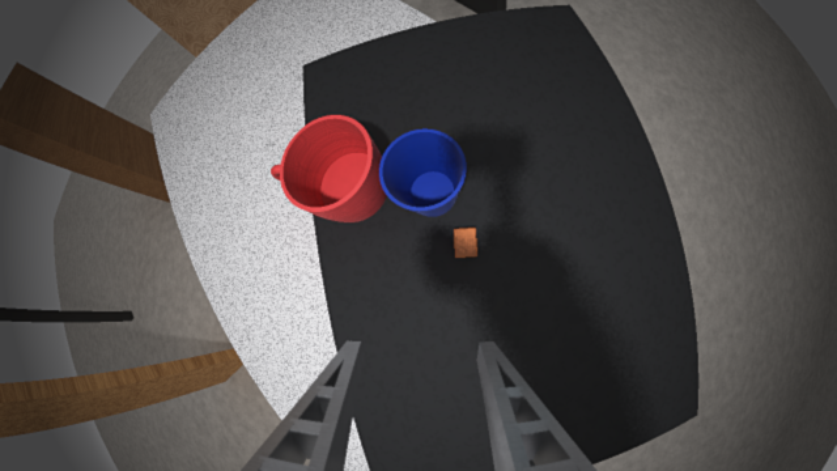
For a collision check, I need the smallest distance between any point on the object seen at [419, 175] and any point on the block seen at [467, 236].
About 0.019 metres.
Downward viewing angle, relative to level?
About 77°.
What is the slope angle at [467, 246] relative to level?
About 0°.
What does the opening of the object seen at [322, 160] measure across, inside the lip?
About 0.088 metres.
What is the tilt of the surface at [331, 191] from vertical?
About 90°.
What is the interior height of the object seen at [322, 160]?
About 0.074 metres.
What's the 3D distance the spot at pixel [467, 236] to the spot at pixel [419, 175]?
About 0.085 metres.
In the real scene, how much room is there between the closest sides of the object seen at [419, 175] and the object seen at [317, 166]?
About 0.006 metres.
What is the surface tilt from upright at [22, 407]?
About 0°.
